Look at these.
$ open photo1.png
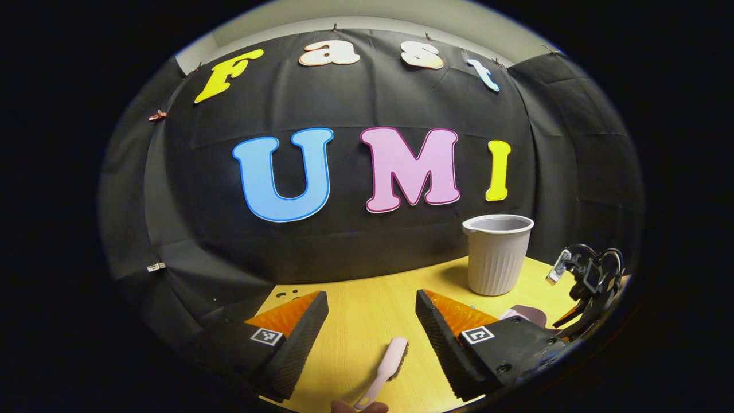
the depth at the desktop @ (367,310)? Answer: 516 millimetres
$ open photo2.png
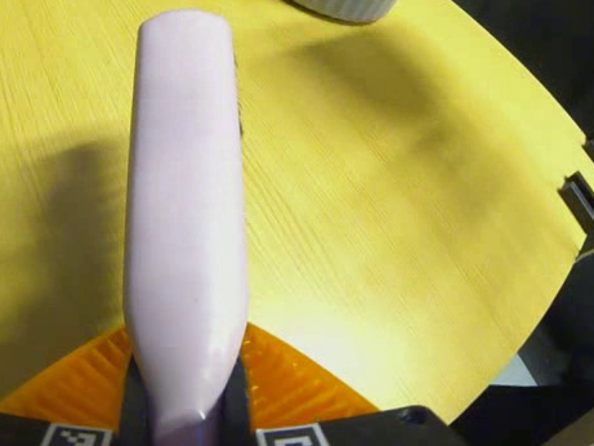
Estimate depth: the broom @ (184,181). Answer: 121 millimetres
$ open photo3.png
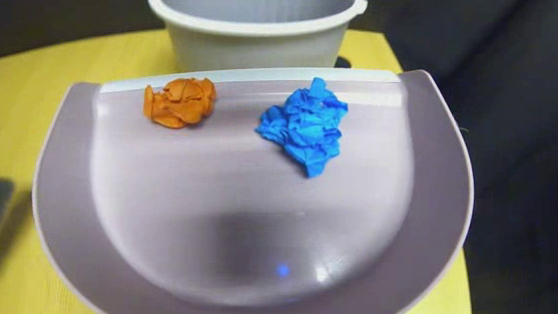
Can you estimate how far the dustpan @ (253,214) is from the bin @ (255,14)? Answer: 407 millimetres
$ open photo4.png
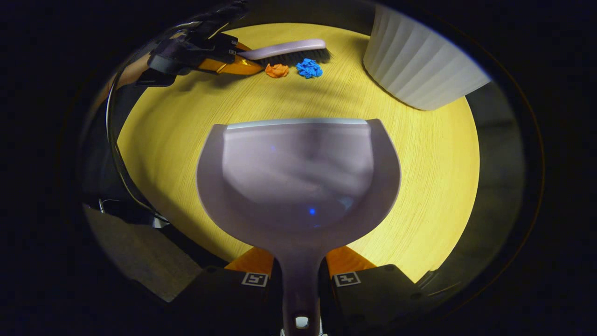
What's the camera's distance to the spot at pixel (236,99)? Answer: 201 millimetres
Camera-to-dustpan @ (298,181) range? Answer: 165 millimetres
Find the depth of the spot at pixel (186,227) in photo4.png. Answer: 182 millimetres
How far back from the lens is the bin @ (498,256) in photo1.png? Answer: 401 millimetres
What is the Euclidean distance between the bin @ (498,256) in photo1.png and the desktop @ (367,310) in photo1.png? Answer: 444 millimetres
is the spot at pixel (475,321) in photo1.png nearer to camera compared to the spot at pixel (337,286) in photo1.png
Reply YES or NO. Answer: YES
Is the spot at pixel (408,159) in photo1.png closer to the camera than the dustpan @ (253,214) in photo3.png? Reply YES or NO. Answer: NO
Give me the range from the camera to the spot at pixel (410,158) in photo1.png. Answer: 583 millimetres
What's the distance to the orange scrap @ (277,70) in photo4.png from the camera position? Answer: 189 millimetres
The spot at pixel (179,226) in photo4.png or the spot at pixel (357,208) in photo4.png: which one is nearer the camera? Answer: the spot at pixel (357,208) in photo4.png
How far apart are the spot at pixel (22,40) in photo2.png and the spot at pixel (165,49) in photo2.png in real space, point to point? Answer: 210 millimetres
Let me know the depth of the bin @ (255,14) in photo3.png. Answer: 452 millimetres
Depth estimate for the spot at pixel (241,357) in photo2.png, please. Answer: 126 millimetres
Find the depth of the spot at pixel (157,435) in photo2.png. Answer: 103 millimetres
